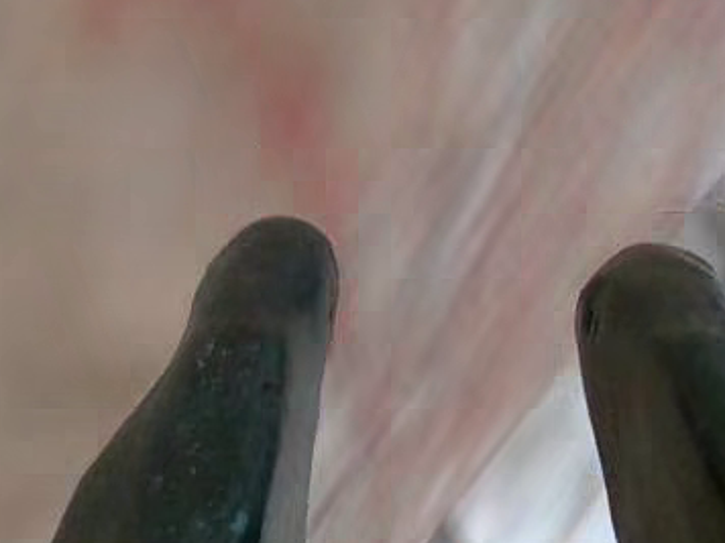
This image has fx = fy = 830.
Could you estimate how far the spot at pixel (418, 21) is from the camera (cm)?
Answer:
23.0cm
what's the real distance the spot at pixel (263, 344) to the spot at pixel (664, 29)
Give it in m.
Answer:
0.360m
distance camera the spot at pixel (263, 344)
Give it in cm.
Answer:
7.2cm
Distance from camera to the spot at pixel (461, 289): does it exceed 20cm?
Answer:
yes
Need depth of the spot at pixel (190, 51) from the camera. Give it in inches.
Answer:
6.9in
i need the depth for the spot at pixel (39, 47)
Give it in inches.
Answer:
5.9in
